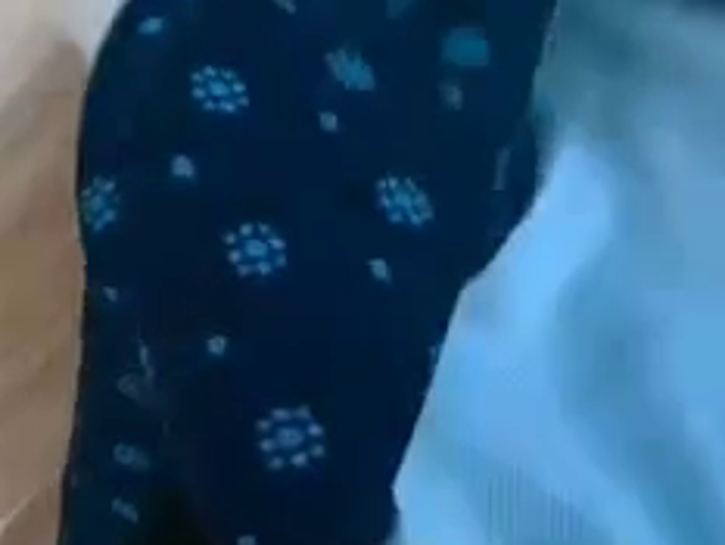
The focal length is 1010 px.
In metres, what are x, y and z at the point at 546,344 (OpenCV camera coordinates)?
(0.040, 0.017, 0.241)

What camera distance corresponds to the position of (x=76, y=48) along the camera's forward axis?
0.22 meters

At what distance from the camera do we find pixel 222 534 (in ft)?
0.28

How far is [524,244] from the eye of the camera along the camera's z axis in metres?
0.24

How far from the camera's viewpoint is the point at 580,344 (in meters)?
0.24

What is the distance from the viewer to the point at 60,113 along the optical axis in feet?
0.71

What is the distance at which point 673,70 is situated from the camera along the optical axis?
25.0cm

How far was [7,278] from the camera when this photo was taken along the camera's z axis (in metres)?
0.21

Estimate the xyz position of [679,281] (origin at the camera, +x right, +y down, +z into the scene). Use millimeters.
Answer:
(70, 3, 250)

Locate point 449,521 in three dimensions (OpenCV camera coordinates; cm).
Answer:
(1.9, 5.7, 23.5)

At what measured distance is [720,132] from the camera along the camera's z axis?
0.828 ft

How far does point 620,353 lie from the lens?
24.6cm
